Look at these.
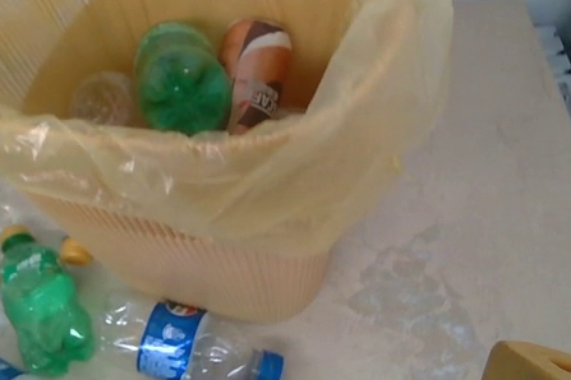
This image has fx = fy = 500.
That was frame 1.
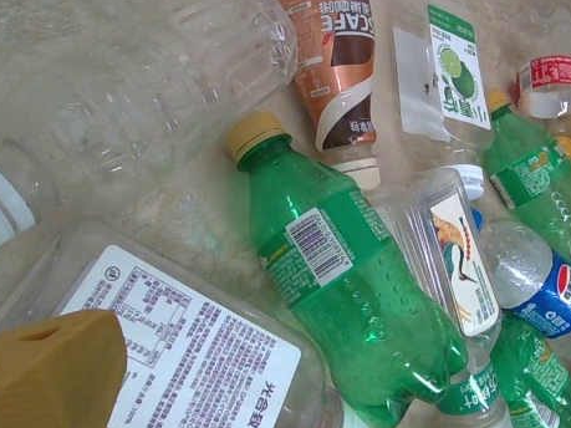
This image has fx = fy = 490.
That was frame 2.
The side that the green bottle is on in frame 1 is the left.
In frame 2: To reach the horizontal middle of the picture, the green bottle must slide left.
